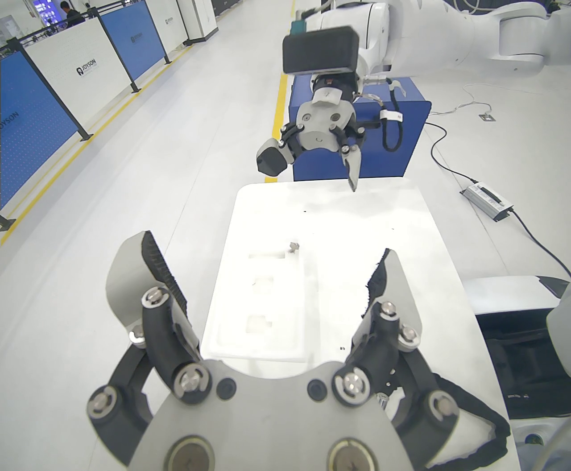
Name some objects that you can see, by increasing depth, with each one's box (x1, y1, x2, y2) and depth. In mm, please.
small metal part: [327, 439, 377, 471]; 44 mm
small metal part: [164, 436, 215, 471]; 46 mm
small metal part: [334, 367, 370, 406]; 55 mm
small metal part: [307, 379, 327, 402]; 57 mm
small metal part: [216, 377, 236, 401]; 58 mm
small metal part: [173, 363, 210, 399]; 59 mm
small metal part: [428, 390, 459, 421]; 59 mm
small metal part: [87, 386, 117, 419]; 60 mm
small metal part: [128, 324, 146, 349]; 80 mm
small metal part: [141, 287, 169, 309]; 81 mm
silver power adapter: [460, 182, 513, 222]; 1245 mm
white barrier panel: [26, 19, 130, 124]; 2457 mm
blue barrier panel: [101, 2, 165, 79]; 3172 mm
white barrier panel: [146, 0, 187, 53]; 3921 mm

